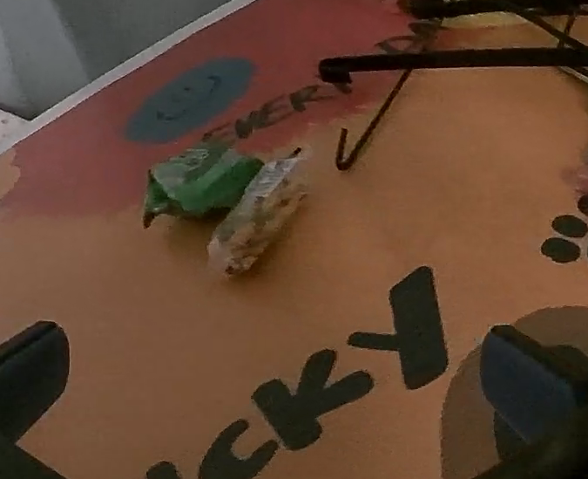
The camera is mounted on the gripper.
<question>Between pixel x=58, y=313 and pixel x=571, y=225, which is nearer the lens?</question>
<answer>Pixel x=571, y=225.</answer>
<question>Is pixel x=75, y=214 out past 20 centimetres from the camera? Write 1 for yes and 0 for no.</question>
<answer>1</answer>
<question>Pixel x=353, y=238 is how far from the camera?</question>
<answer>26 centimetres.</answer>
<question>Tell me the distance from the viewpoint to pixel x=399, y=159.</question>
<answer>29 centimetres.</answer>
